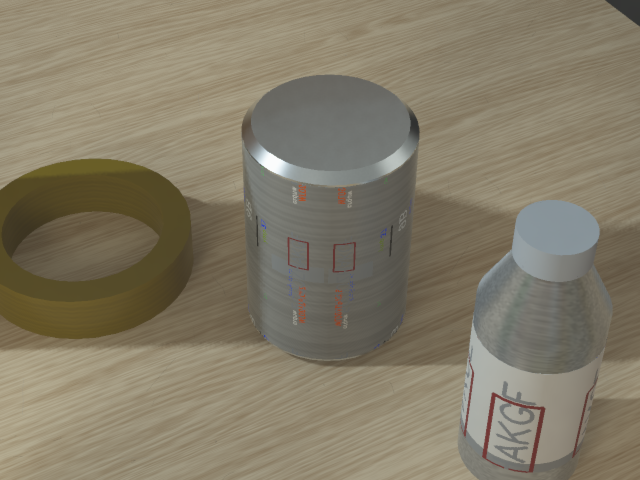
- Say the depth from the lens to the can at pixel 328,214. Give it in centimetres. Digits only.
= 52.1
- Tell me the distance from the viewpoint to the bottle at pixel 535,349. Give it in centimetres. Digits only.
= 47.3
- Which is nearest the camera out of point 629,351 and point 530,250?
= point 530,250
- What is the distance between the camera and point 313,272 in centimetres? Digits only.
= 54.3
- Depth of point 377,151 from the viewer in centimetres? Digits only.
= 52.1
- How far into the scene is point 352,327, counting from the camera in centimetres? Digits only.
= 56.7
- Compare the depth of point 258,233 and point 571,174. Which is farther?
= point 571,174
